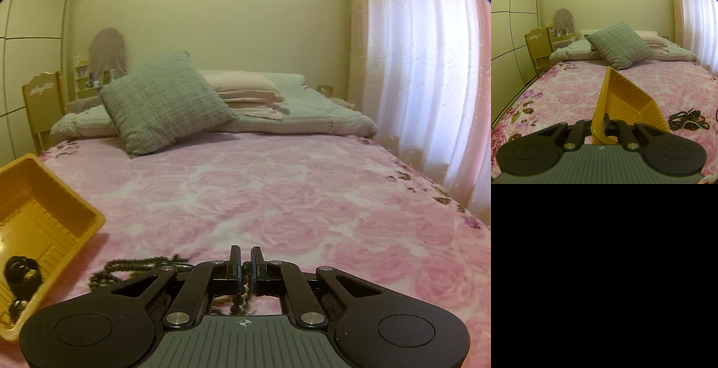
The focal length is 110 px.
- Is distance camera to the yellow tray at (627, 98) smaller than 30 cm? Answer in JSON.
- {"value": false}
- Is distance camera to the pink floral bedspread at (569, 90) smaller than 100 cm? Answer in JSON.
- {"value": true}
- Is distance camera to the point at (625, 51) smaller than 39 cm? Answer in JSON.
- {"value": false}
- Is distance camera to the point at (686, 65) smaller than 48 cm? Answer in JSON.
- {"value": false}
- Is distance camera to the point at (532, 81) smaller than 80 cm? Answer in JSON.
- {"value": false}
